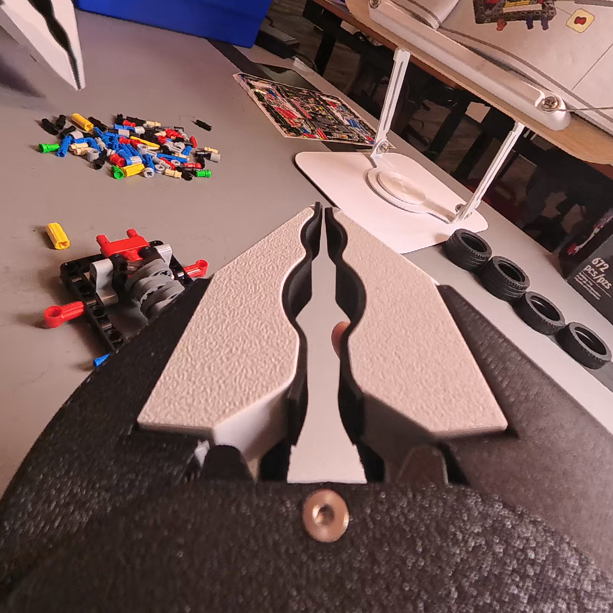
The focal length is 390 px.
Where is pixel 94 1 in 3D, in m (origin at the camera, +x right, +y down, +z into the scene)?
(-0.273, -0.396, 0.459)

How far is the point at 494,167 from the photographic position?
348mm

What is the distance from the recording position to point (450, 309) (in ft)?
0.285

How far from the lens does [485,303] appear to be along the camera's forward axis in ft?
1.150

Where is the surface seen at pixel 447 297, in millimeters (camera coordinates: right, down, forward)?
(34, -3, 90)

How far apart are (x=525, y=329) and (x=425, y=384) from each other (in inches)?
12.80

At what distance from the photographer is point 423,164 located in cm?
54.3

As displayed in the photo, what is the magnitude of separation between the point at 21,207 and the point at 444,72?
0.340 meters

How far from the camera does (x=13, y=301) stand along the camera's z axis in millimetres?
198

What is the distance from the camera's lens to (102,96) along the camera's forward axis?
0.346 meters

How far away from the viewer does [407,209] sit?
406 millimetres

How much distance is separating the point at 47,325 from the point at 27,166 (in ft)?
0.452

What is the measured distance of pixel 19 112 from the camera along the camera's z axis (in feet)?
0.952

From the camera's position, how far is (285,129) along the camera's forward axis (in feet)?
1.470

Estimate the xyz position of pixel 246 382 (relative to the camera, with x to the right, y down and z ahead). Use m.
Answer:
(-0.011, 0.013, 0.075)
